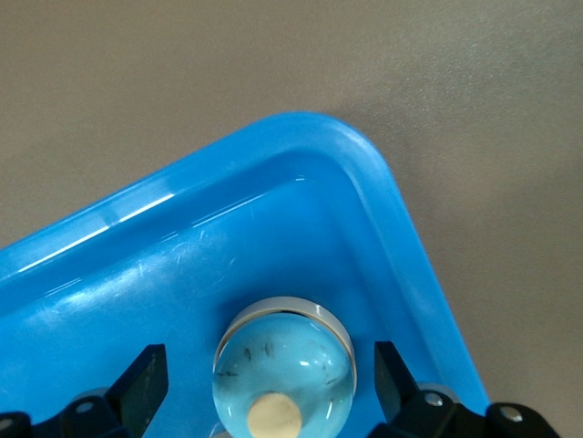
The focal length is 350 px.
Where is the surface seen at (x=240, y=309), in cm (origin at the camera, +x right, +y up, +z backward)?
(-2.5, -4.2, -16.5)

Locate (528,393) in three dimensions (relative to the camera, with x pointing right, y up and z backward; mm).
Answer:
(107, -79, -159)

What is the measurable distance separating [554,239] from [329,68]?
0.399 ft

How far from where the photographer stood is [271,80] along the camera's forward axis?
0.15 metres

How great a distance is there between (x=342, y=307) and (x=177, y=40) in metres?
0.14

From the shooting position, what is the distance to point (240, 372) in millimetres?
132

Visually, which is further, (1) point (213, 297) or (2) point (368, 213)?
(1) point (213, 297)

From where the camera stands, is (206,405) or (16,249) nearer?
(16,249)

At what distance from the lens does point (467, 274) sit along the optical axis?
156 millimetres

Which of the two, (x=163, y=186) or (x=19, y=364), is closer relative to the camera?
(x=163, y=186)

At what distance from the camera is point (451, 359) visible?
12.9 centimetres

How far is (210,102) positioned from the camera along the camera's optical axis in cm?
15.7

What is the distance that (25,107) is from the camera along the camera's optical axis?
16.6cm

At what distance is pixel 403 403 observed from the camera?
11.1 centimetres

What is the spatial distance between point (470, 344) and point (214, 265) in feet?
0.40

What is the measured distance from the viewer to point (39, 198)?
17.0 cm

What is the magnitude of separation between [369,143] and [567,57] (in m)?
0.10
